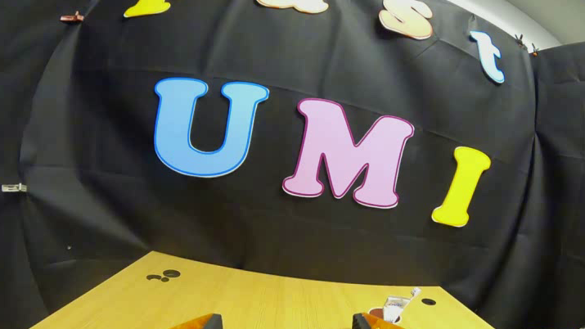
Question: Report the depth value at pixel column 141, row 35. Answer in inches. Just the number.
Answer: 25.3

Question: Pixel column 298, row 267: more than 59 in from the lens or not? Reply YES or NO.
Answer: NO.

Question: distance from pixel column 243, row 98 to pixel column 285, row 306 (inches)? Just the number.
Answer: 24.9

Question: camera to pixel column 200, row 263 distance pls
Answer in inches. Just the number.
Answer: 29.3

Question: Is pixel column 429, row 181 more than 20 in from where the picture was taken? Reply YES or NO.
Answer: YES.

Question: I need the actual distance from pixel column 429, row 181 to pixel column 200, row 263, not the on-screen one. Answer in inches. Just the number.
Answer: 30.7

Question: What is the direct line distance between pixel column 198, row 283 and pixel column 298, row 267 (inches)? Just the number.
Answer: 12.2

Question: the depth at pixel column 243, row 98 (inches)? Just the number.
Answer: 26.6

